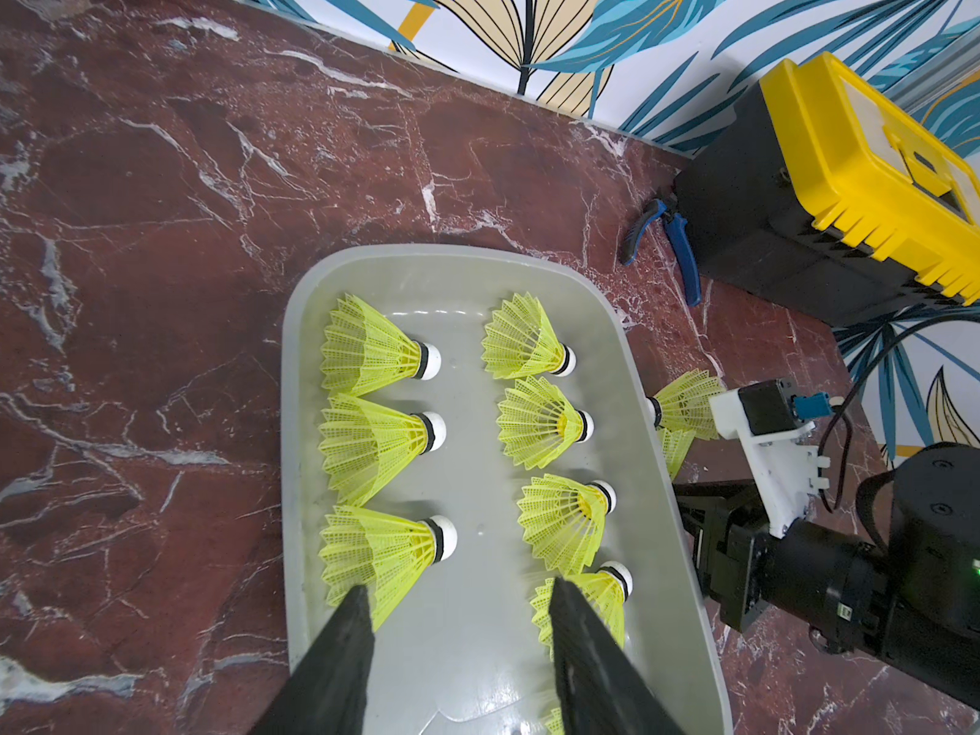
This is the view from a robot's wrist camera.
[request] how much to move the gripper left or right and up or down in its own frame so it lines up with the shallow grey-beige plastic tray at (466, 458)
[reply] Right by 0.4 cm and down by 10.8 cm
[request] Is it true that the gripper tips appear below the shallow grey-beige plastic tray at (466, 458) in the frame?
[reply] Yes
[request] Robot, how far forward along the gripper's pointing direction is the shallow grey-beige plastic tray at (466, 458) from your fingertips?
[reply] Approximately 18.2 cm
